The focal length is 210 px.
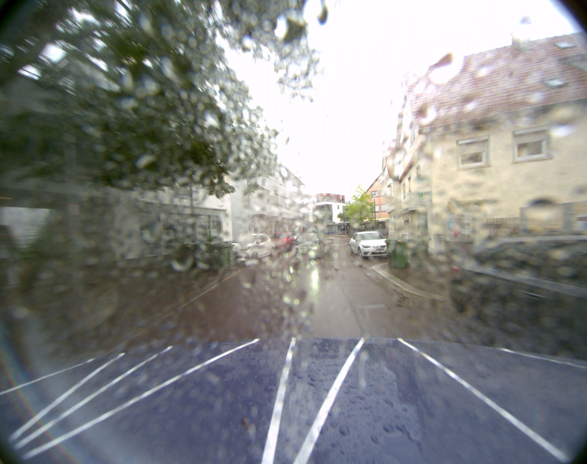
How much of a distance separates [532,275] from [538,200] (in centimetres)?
962

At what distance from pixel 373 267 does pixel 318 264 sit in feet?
8.76

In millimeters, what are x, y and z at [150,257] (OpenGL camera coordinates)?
(-7134, -1127, -10229)

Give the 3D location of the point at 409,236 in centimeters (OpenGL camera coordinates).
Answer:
(890, -17, -1595)

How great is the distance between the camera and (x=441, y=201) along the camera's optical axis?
30.8 feet

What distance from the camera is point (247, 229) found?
64.2 ft

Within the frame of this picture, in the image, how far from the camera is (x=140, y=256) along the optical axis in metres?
9.81

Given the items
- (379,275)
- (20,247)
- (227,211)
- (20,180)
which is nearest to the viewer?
(20,247)

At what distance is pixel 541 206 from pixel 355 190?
1518 cm

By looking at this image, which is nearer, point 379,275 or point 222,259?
point 379,275

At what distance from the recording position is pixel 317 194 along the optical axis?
219 ft

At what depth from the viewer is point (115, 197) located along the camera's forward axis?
29.0 feet

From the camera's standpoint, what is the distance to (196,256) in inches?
319

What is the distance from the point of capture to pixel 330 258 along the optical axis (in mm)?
12273

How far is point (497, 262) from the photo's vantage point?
100 inches

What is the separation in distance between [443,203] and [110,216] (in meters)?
14.7

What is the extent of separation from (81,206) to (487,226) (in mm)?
17602

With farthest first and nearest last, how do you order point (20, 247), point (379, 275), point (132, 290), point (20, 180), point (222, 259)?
point (222, 259), point (379, 275), point (132, 290), point (20, 180), point (20, 247)

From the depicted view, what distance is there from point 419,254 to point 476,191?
4.41 m

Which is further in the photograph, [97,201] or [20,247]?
[97,201]

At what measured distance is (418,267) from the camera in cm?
753

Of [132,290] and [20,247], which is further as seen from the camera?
[132,290]

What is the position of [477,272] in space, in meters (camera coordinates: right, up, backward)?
(2.45, -0.51, -2.76)
